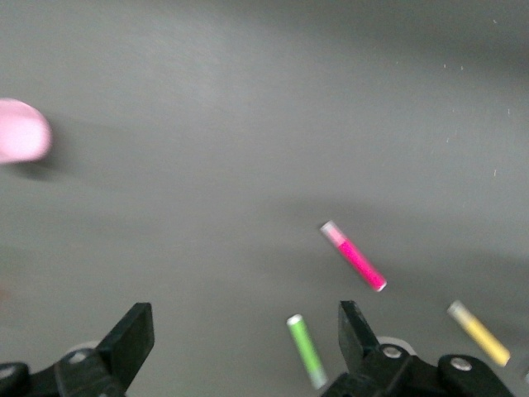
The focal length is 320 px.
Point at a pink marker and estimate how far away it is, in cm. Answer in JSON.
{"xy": [353, 257], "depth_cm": 46.9}
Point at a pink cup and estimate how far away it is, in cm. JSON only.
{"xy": [21, 141], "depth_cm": 40.7}
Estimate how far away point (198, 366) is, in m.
0.53
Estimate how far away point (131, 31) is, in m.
0.41
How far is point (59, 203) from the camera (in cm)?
47.3
